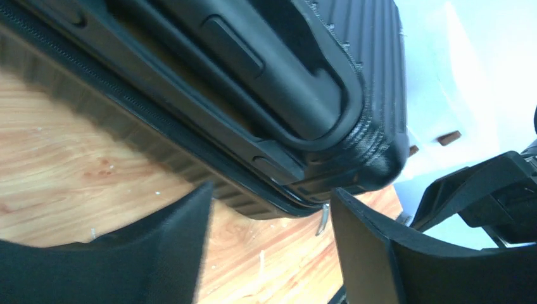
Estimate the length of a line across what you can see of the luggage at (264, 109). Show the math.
Physical span ≈ 29.8 cm
Edge pixels: (73, 109), (405, 109)
Apparent span = 405 − 73 = 332 px
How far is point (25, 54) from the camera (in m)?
0.184
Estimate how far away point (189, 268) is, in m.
0.097
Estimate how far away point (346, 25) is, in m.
0.221
